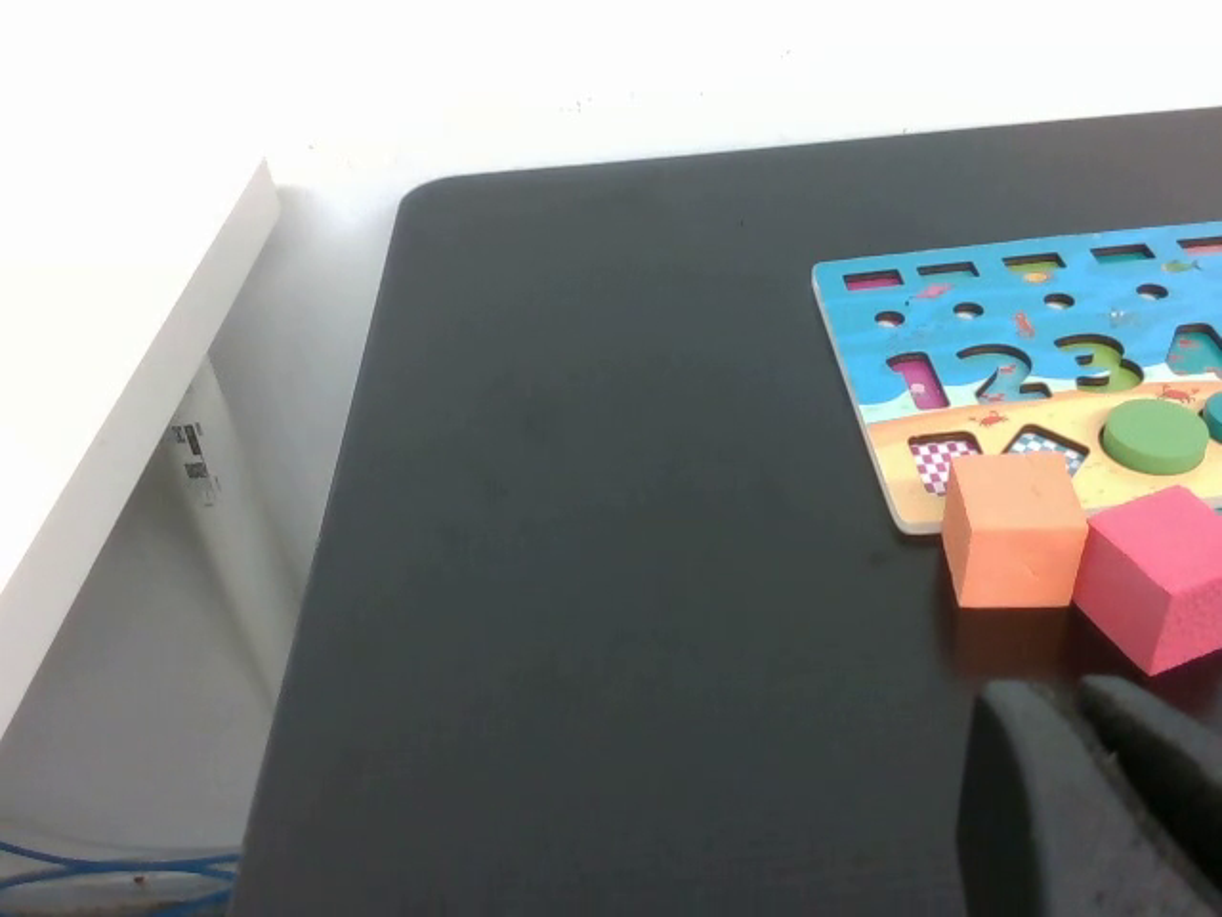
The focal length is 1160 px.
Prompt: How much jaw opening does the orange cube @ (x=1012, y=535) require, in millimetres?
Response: 45 millimetres or so.

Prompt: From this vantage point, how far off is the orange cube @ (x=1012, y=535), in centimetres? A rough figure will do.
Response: About 35 centimetres.

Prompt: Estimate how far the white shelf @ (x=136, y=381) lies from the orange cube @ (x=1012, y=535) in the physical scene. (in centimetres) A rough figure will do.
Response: 33 centimetres or so.

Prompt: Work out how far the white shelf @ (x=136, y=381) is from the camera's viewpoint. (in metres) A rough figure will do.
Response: 0.45 metres.

